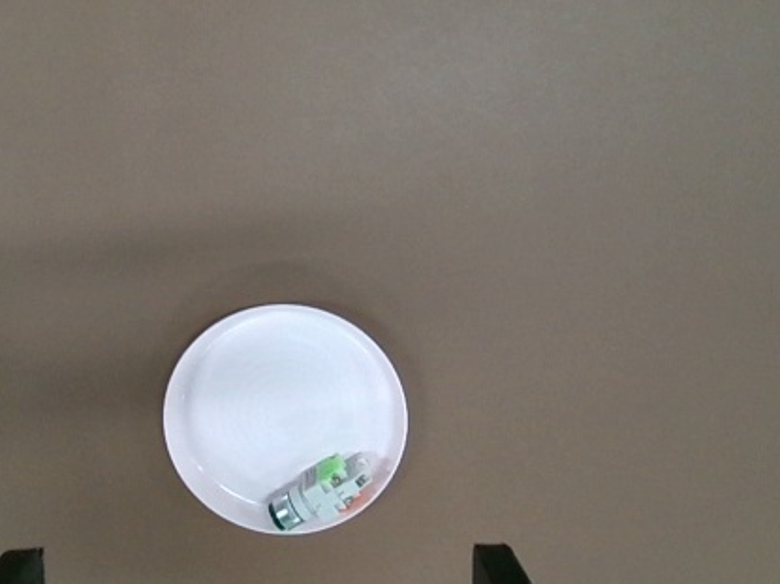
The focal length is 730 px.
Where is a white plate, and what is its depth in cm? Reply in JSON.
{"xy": [279, 387], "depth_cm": 56.1}
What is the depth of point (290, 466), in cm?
57.3
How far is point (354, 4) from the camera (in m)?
0.507
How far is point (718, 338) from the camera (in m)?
0.547
